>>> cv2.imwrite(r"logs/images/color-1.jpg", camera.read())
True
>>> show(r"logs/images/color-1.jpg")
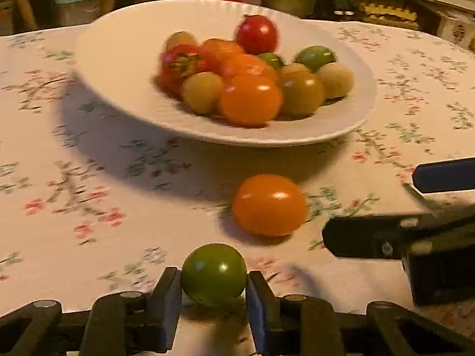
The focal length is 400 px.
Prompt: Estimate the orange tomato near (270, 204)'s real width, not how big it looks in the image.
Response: approx. 3.8 centimetres

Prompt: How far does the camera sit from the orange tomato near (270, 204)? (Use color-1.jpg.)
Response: approx. 18.9 centimetres

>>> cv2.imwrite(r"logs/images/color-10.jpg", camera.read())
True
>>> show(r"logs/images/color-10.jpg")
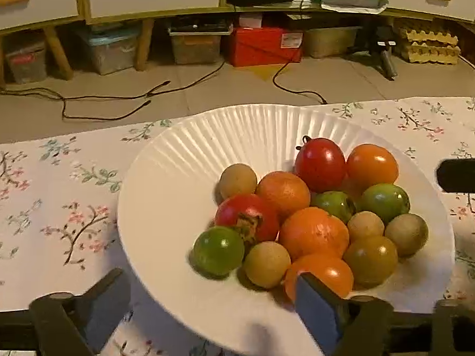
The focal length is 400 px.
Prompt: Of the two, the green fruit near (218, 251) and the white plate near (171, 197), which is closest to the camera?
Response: the green fruit

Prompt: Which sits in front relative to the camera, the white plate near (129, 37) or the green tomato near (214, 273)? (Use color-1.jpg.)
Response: the green tomato

